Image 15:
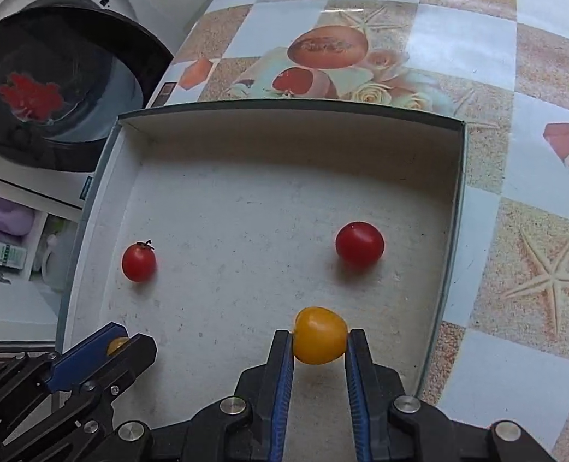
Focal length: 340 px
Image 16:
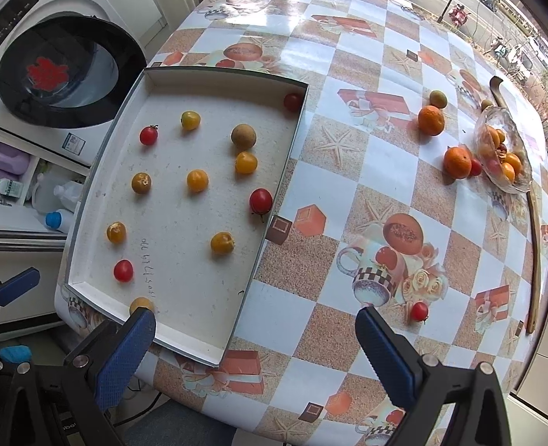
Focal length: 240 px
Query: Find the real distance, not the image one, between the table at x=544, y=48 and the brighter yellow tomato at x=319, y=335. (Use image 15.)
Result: Roughly 20.7 cm in a straight line.
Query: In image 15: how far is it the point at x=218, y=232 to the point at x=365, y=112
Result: They're about 9.8 cm apart.
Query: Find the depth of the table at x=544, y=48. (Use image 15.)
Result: About 13.4 cm.
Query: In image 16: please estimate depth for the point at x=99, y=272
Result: It's roughly 22.5 cm from the lens.
